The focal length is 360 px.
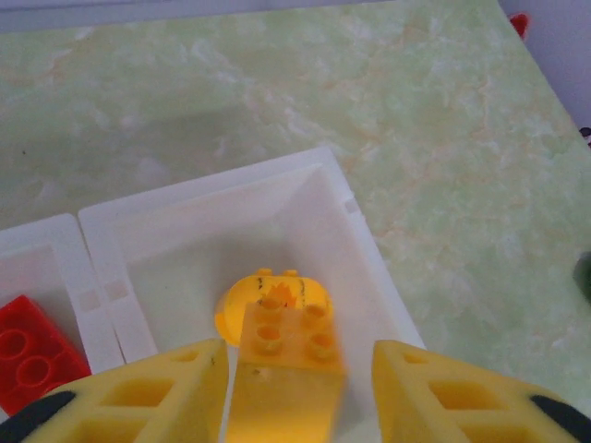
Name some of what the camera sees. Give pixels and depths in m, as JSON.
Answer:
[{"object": "yellow brick", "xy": [282, 374], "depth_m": 0.092}, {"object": "red brick", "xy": [33, 361], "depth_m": 0.163}, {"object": "white bin", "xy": [337, 198], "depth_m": 0.183}]

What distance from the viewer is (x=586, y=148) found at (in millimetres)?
415

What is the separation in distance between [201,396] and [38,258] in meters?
0.11

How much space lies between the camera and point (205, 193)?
159 millimetres

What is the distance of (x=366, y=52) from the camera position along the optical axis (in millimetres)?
339

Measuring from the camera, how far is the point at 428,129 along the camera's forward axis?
1.098 feet

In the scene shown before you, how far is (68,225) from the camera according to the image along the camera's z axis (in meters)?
0.14

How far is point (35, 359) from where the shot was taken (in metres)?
0.16

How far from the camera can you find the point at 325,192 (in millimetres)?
188

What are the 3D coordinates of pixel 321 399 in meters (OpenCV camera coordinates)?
(0.007, 0.047, 0.094)

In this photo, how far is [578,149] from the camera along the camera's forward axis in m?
0.41

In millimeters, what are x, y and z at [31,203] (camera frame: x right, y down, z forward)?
(-150, -10, 205)

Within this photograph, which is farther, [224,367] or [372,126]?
[372,126]

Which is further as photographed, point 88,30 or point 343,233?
point 88,30

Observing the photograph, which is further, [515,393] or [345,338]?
[345,338]

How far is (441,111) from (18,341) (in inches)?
14.30

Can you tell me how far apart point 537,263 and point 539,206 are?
0.206 ft

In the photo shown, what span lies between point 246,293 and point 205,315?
3.8 cm
